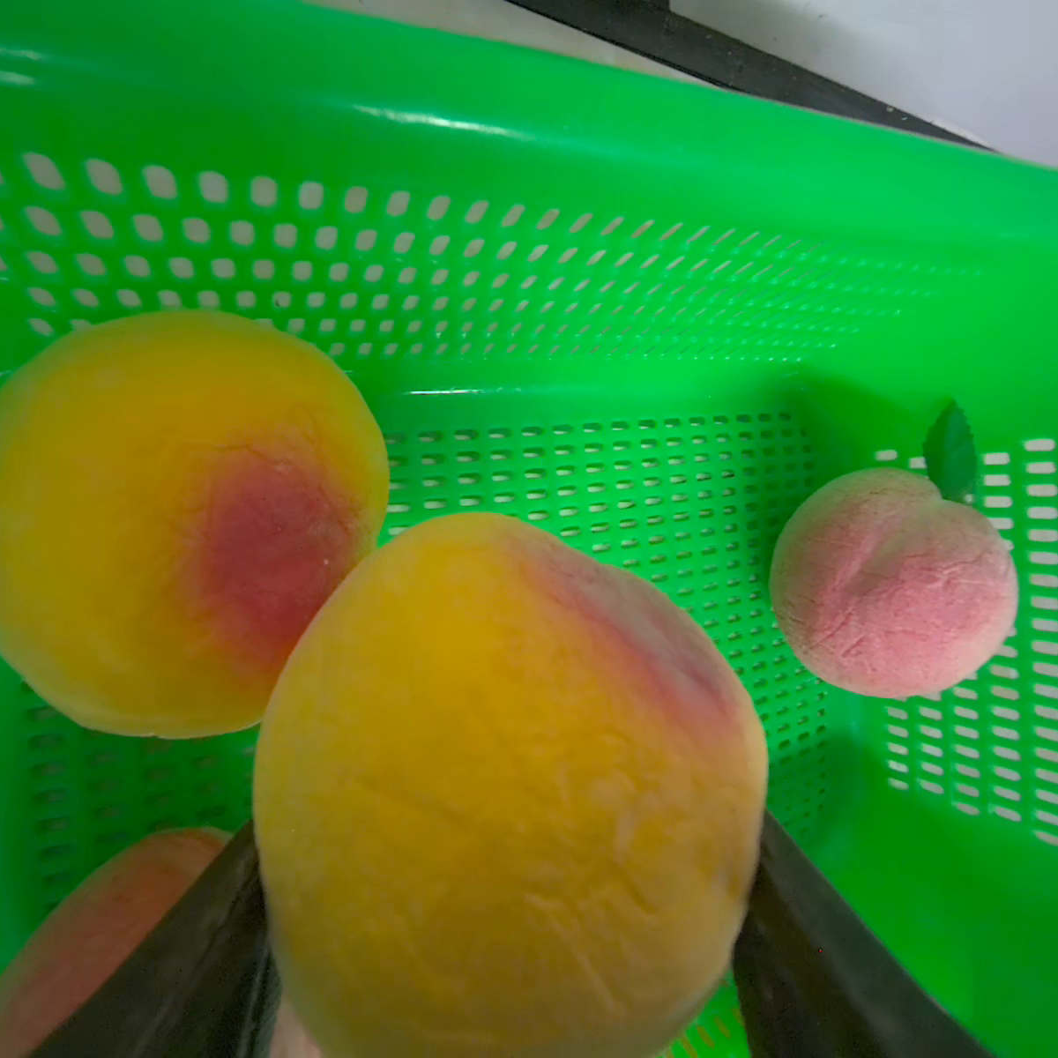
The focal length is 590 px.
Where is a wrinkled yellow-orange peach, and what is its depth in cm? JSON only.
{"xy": [513, 758], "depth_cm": 6.8}
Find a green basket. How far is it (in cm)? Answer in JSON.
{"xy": [654, 299], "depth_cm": 14.8}
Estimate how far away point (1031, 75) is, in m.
0.27
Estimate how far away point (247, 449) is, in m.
0.10
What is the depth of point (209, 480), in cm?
9.5
